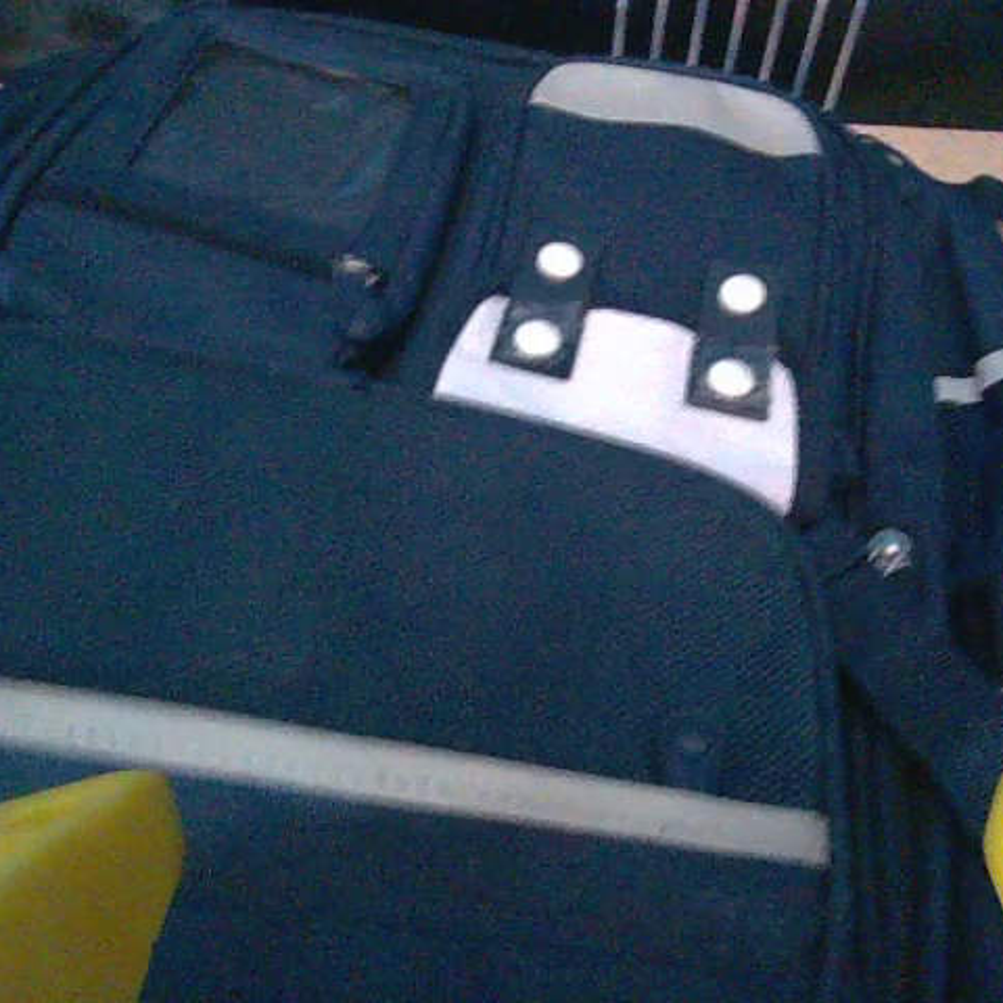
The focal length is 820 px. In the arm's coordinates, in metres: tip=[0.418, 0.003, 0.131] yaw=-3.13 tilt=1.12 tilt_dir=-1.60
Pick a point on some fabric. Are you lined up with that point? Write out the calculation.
Fabric: pixel (423, 567)
Spot straight below the gripper: (552, 928)
Gap right in the picture ≈ -0.029 m
Gap up in the picture ≈ 0.072 m
Picture right, in the arm's axes = (cos(yaw), sin(yaw)) = (cos(-3.13), sin(-3.13)) = (-1.000, -0.012)
Picture up, in the arm's axes = (-sin(yaw), cos(yaw)) = (0.012, -1.000)
Move = gap right × picture right + gap up × picture up = -0.029 × (-1.000, -0.012) + 0.072 × (0.012, -1.000) = (0.030, -0.072) m
Goal = tip + move = (0.418, 0.003) + (0.030, -0.072) = (0.448, -0.069) m
Length of the move = √(0.030² + (-0.072)²) = 0.078 m
Lined up (within 0.02 m)? 0.078 ≥ 0.02, so no
